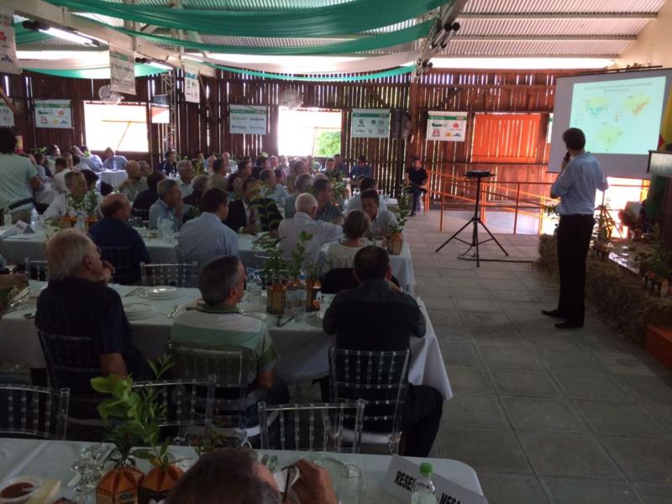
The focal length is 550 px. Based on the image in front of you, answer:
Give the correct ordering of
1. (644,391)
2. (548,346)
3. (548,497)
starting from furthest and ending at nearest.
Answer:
(548,346) > (644,391) > (548,497)

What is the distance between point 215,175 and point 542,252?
5.03m

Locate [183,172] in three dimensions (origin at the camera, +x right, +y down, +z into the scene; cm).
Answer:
(-235, -123, 847)

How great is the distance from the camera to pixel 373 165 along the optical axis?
15.8 meters

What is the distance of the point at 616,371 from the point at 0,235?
19.1 ft

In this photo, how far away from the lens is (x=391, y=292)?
278 cm

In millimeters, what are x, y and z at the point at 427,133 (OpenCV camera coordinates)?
(2511, -3222, 14969)

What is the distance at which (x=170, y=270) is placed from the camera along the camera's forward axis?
4746 millimetres

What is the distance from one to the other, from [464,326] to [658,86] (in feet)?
15.2

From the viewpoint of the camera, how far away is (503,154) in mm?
15086

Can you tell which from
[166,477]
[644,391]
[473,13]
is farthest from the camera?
[473,13]

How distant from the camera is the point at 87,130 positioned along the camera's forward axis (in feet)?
53.6

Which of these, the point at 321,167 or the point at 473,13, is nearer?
the point at 473,13

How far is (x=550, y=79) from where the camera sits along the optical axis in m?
14.7

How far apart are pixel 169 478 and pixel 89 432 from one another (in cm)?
174

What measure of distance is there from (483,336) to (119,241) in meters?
3.42

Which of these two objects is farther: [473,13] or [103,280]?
[473,13]

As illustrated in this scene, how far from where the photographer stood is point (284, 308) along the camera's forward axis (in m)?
3.40

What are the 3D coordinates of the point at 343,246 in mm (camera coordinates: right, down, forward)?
(56, -43, 4277)

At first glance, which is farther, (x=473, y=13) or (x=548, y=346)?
(x=473, y=13)

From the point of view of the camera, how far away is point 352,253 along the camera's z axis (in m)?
4.23

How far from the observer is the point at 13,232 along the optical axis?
5559 mm

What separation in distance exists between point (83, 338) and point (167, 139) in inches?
561
